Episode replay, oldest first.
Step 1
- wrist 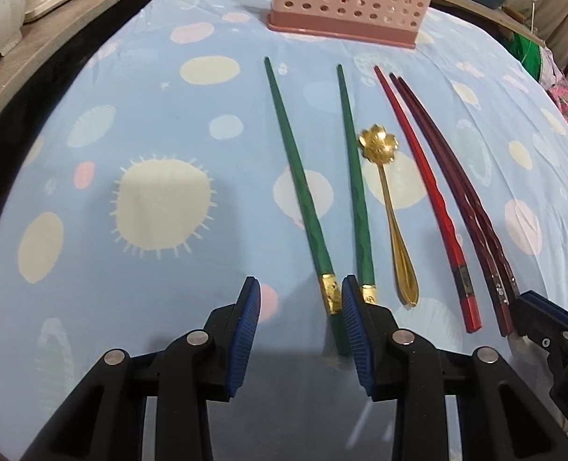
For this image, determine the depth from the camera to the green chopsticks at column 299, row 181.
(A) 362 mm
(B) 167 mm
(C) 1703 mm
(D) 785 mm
B
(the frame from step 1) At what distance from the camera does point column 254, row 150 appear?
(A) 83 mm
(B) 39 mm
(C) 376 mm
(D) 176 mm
D
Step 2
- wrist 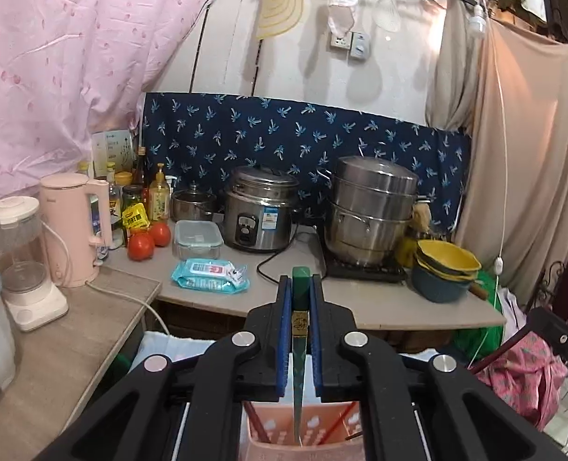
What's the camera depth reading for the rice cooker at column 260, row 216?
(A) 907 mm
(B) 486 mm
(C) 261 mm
A
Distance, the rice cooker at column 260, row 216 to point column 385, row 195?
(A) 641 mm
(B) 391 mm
B
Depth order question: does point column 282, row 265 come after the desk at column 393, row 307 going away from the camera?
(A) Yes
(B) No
A
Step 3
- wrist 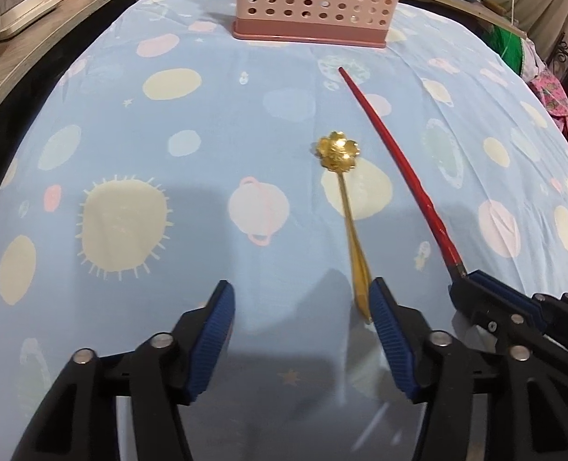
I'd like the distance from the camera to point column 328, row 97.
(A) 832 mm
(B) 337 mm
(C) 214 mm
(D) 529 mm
C
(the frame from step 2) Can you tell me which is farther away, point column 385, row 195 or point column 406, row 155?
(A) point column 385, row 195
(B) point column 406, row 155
B
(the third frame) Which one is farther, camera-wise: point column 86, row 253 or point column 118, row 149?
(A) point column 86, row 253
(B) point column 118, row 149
B
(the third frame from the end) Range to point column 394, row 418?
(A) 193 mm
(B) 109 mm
B
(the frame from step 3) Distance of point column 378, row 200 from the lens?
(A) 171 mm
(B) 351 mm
A
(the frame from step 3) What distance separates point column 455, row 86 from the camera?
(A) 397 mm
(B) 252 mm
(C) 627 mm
B
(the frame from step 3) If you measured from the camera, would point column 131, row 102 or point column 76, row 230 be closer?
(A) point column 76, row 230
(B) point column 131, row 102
A
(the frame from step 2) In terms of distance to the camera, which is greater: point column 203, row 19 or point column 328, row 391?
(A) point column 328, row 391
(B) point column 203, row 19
B
